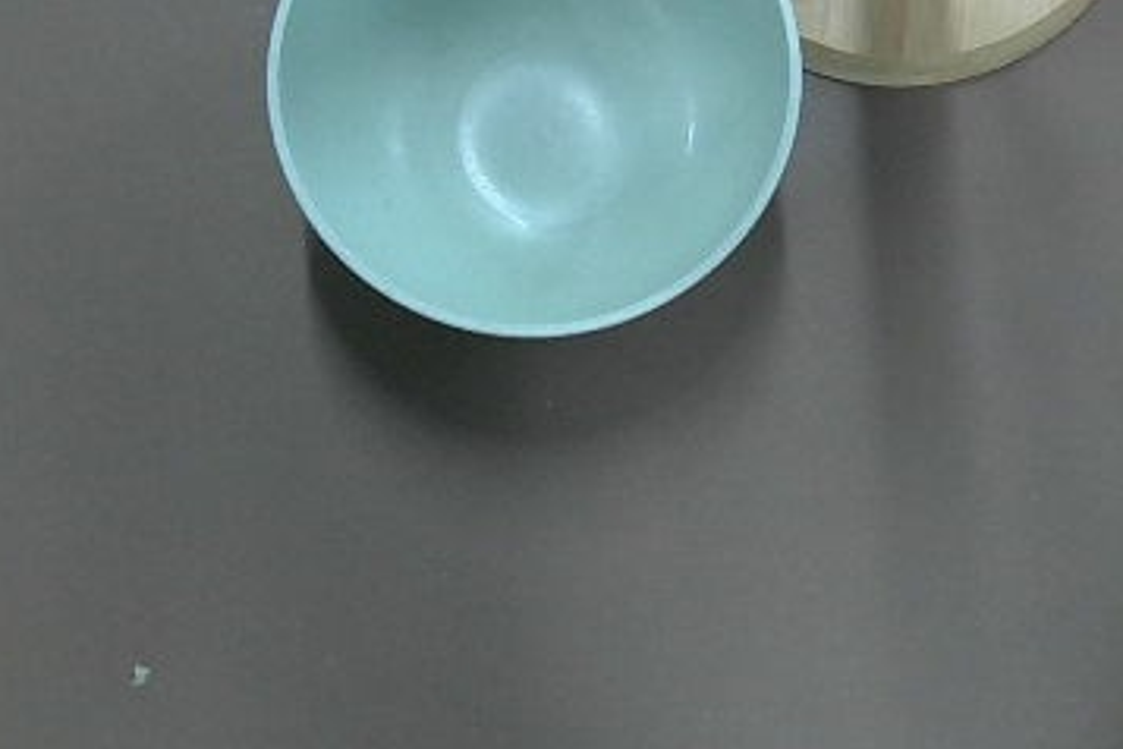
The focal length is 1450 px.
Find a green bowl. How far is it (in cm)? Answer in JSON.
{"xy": [536, 42], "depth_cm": 41.4}
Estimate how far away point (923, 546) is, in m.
0.41
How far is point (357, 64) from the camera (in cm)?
38.9
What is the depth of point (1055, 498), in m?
0.41
